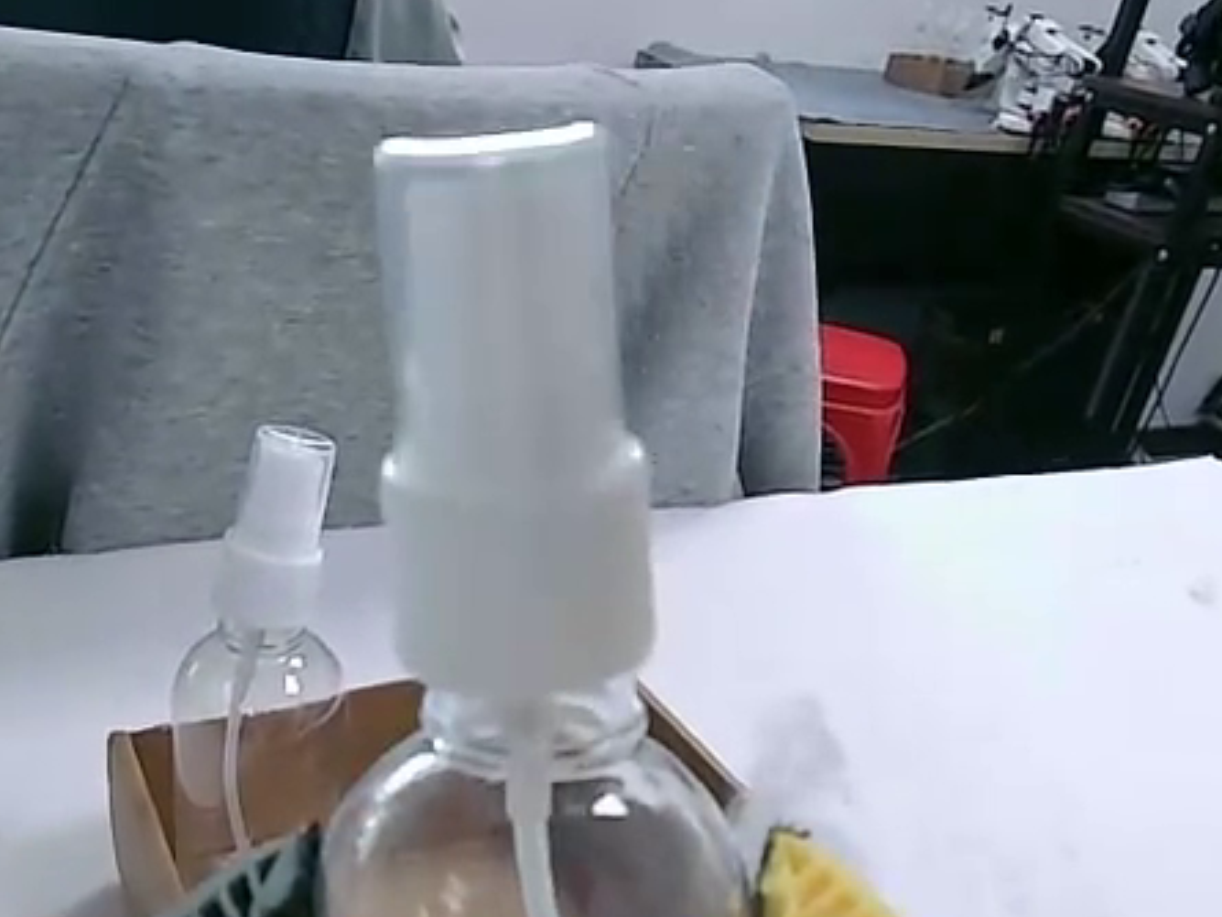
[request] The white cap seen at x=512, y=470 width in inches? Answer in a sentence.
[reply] It measures about 0.7 inches.
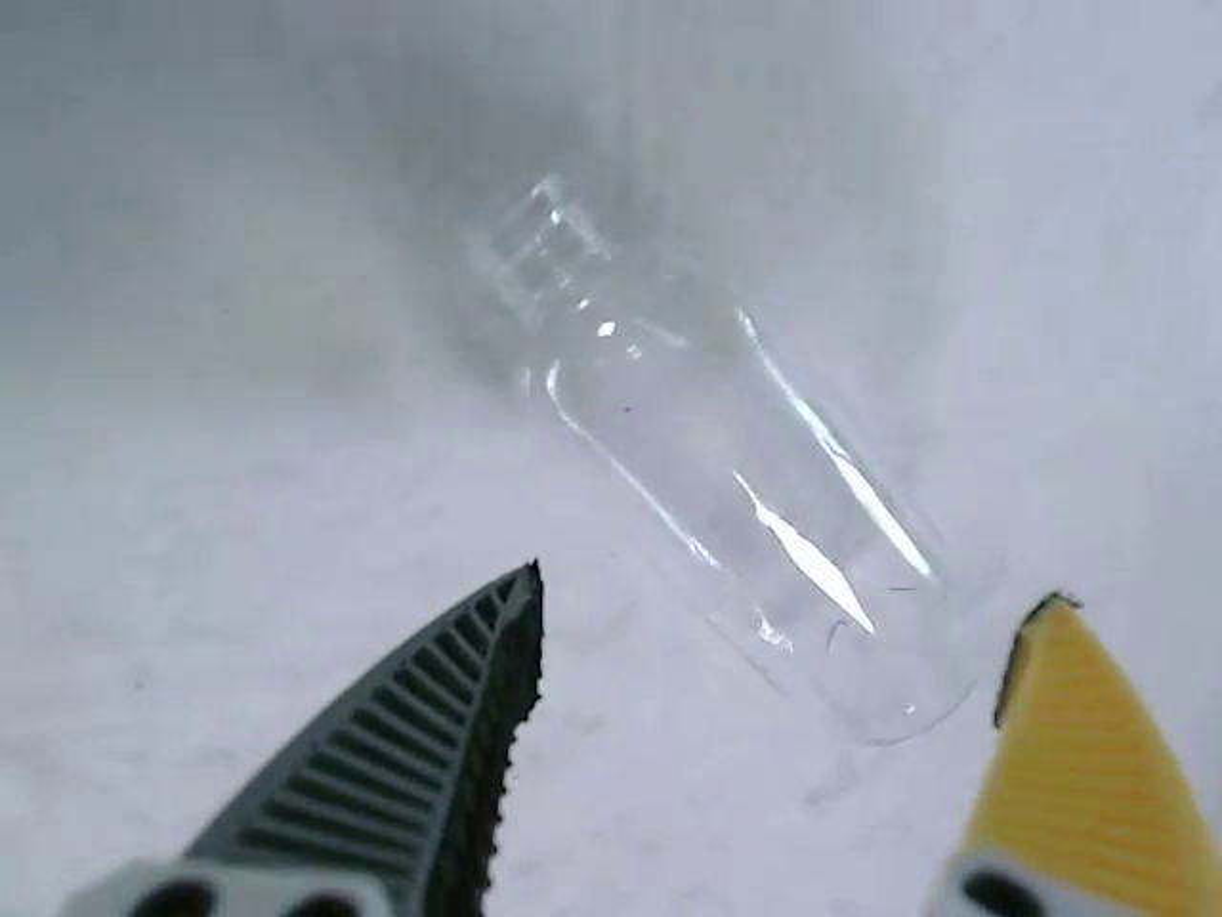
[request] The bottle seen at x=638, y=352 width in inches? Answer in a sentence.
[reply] It measures about 1.5 inches.
